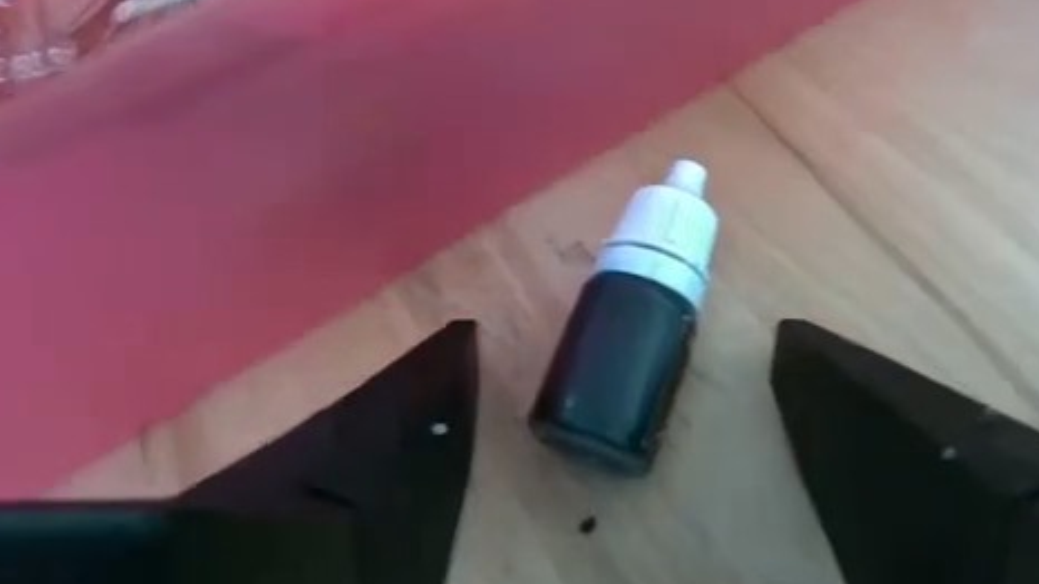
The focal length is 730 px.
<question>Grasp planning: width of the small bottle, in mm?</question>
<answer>The small bottle measures 17 mm across.</answer>
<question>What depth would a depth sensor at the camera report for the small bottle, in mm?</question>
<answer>The distance from the camera to the small bottle is 97 mm.</answer>
